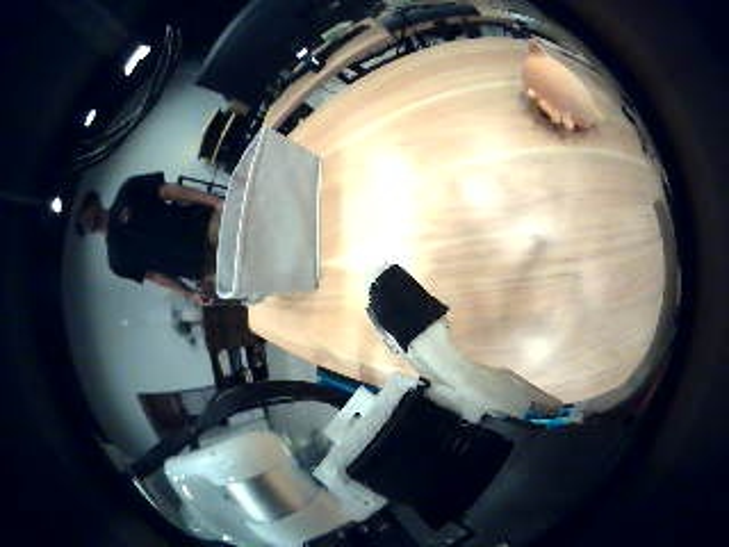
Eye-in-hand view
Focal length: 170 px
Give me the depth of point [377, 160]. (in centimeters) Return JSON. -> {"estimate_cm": 27.4}
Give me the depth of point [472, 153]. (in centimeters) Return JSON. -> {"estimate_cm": 18.0}
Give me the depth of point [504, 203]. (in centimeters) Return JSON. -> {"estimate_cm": 16.0}
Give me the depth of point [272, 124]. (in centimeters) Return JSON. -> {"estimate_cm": 51.5}
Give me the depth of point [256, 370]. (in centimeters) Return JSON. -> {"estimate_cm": 204.7}
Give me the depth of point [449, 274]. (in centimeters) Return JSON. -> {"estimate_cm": 19.8}
